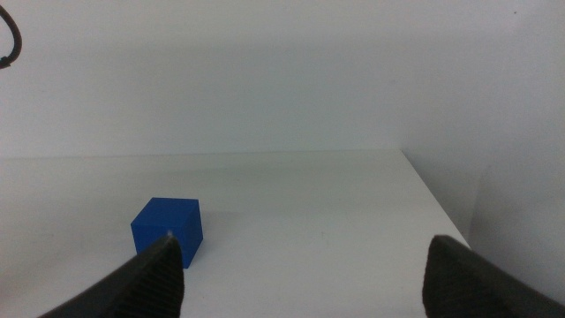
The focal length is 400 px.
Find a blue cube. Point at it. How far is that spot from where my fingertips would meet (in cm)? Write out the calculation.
Where the fingertips would meet: at (304, 264), depth ~ 11.9 cm
Blue cube: at (169, 227), depth ~ 37.9 cm
Forward = object depth - fingertip depth = 37.9 - 11.9 = 26.0 cm
Right of the fingertips ~ -11.4 cm
Down from the fingertips ~ 3.4 cm
Distance = sqrt(forward**2 + right**2 + down**2) = sqrt(26.0**2 + (-11.4)**2 + 3.4**2) = 28.6 cm
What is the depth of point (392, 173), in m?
0.59
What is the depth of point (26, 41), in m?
0.58
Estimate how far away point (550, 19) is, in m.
0.52
